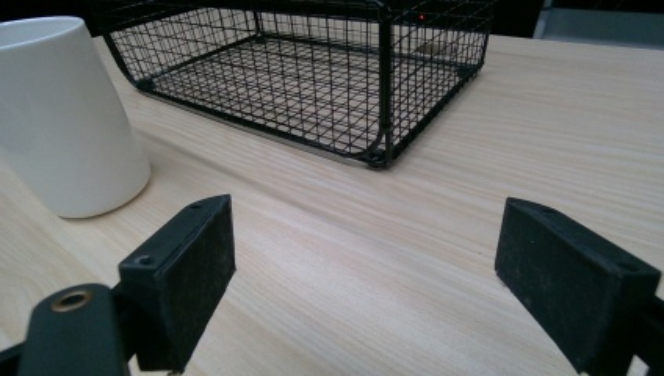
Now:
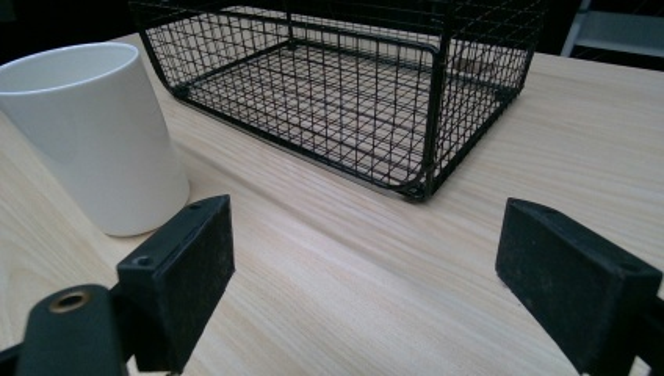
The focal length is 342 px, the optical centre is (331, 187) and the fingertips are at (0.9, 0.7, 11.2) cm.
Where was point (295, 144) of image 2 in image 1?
[258, 124]
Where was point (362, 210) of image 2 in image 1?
[326, 179]
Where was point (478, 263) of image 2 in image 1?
[440, 219]
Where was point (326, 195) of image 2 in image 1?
[290, 168]
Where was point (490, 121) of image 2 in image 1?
[451, 94]
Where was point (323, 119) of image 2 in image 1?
[283, 104]
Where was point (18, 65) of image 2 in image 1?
out of view
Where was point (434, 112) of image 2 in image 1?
[386, 79]
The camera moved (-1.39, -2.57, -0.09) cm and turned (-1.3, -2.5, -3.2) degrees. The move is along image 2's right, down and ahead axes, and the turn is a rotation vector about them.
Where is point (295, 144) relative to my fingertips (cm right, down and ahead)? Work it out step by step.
In image 1: (258, 124)
Lens distortion: small
Without the rotation = (258, 124) rotated by (1.3, 2.5, 3.2) degrees = (277, 113)
Parallax in y = 113 - 144 = -31 px
Pixels from centre = 113 - 187 = -74 px
Depth = (focal length · move down - pixels from centre · move ahead) / parallax = (342 · (-2.57) - (-74) · (-0.09)) / (-31) = (-878.94 - 6.66) / (-31) = -885.6 / (-31) = 28.6 cm
Right of the camera = (x - centre x) · depth / focal length = (295 - 331) · 28.6 / 342 = -3.0 cm
Down from the camera = (y - centre y) · depth / focal length = (144 - 187) · 28.6 / 342 = -3.6 cm
Offset = (right, down, depth) - fingertips = (-3.0, -3.6, 28.6) - (0.9, 0.7, 11.2) = (-3.9, -4.3, 17.4) cm
Is that point where the fingertips would close? no
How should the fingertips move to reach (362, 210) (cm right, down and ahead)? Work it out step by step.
In image 1: (326, 179)
Lens distortion: small
Without the rotation = (326, 179) rotated by (1.3, 2.5, 3.2) degrees = (342, 171)
Parallax in y = 171 - 210 = -39 px
Pixels from centre = 171 - 187 = -16 px
Depth = (focal length · move down - pixels from centre · move ahead) / parallax = (342 · (-2.57) - (-16) · (-0.09)) / (-39) = (-878.94 - 1.44) / (-39) = -880.38 / (-39) = 22.6 cm
Right of the camera = (x - centre x) · depth / focal length = (362 - 331) · 22.6 / 342 = 2.0 cm
Down from the camera = (y - centre y) · depth / focal length = (210 - 187) · 22.6 / 342 = 1.5 cm
Offset = (right, down, depth) - fingertips = (2.0, 1.5, 22.6) - (0.9, 0.7, 11.2) = (1.1, 0.8, 11.4) cm
Is that point where the fingertips would close? no
